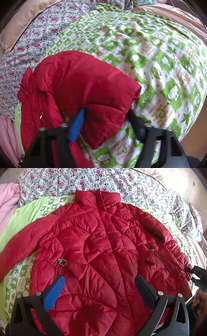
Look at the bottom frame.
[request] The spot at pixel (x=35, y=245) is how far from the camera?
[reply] 212 millimetres
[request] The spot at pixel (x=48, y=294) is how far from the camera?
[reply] 63 millimetres
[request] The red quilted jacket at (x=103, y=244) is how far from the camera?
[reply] 252 millimetres
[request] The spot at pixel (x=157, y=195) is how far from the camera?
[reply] 450 millimetres
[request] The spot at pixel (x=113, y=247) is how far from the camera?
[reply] 253 millimetres
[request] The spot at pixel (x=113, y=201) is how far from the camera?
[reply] 374 millimetres
